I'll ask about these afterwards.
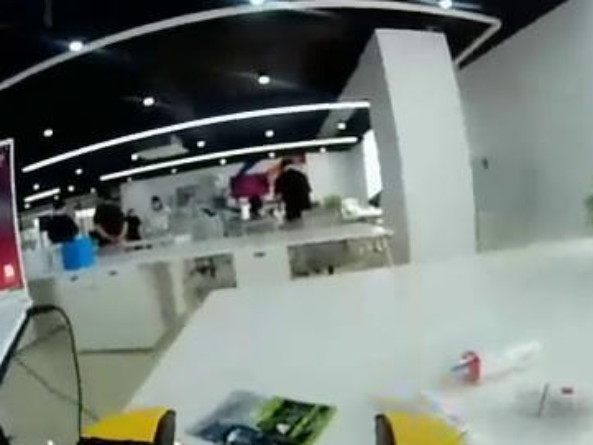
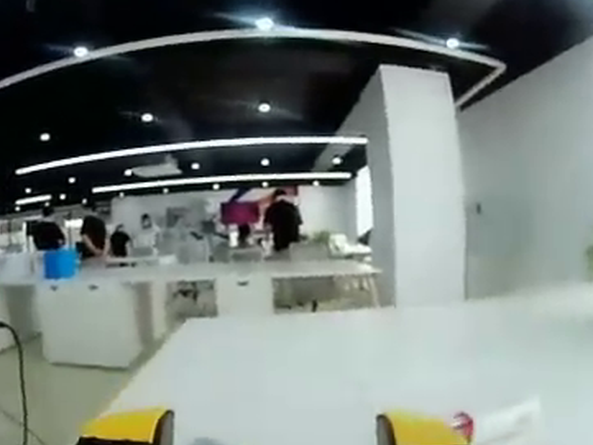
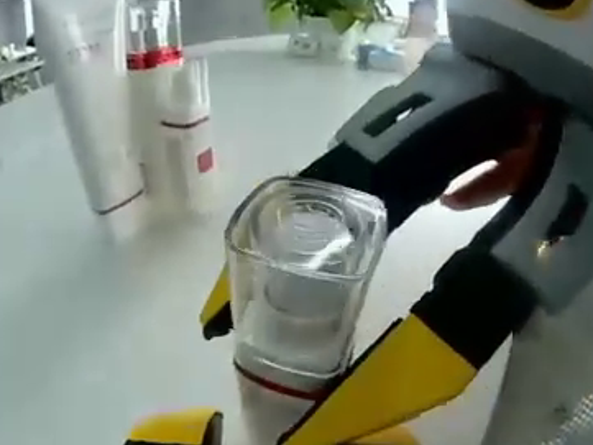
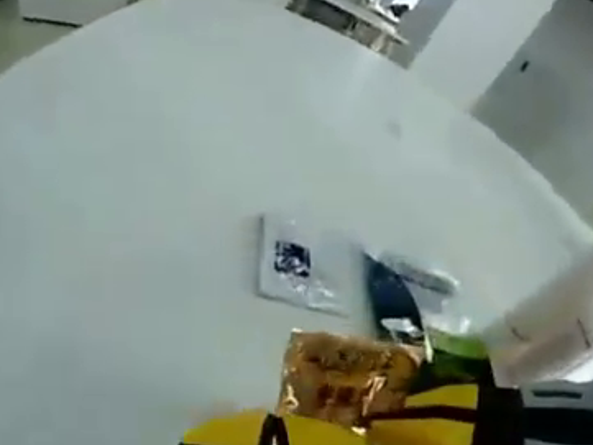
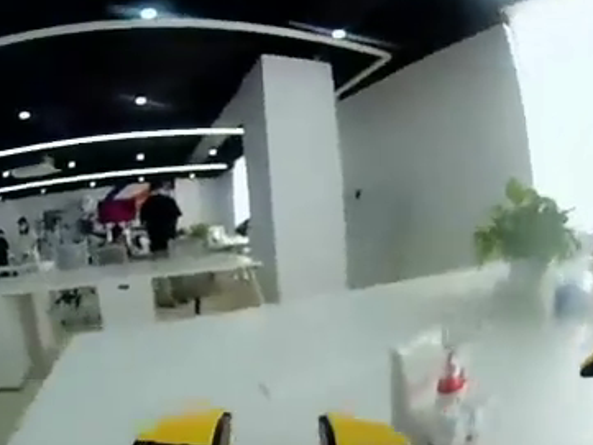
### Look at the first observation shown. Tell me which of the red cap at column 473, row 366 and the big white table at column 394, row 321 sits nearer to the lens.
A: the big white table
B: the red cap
B

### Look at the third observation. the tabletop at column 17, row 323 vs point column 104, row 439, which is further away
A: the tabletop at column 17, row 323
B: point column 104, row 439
A

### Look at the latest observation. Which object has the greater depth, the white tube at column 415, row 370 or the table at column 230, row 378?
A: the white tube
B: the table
B

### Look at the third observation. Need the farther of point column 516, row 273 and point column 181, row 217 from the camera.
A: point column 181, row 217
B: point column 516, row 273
A

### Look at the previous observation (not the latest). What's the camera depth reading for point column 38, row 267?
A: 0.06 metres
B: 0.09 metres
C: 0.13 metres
C

